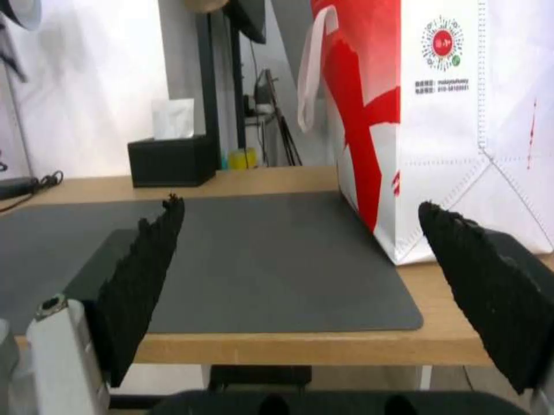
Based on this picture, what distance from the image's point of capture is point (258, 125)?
86.35 inches

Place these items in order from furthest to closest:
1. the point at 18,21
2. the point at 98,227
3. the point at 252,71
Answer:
the point at 252,71, the point at 18,21, the point at 98,227

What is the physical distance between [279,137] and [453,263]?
3.121m

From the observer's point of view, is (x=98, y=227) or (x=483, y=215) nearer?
(x=483, y=215)

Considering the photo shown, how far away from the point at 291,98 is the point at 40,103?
2483 millimetres

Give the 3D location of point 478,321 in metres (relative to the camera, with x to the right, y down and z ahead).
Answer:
(0.067, 0.029, 0.093)

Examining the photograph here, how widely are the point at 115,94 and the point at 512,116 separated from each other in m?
1.013

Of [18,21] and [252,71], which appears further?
[252,71]

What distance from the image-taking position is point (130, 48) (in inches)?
34.54

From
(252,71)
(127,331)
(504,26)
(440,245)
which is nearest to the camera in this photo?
(127,331)

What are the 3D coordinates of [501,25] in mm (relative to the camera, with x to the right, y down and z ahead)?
(245, -150, 305)

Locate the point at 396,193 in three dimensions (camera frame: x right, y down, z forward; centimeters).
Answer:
(14.2, -1.4, 33.8)

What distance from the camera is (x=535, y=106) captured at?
31.2 centimetres

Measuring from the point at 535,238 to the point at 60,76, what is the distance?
1.235 meters

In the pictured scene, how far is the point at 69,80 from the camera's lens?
0.916 metres

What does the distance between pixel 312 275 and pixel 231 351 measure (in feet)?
0.425

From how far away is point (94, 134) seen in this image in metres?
0.944

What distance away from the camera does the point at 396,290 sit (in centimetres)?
32.3

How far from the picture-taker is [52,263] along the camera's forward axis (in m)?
0.430

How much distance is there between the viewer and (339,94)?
0.400m

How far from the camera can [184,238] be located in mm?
487

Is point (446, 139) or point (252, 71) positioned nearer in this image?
point (446, 139)

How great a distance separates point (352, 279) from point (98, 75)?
95.8 cm
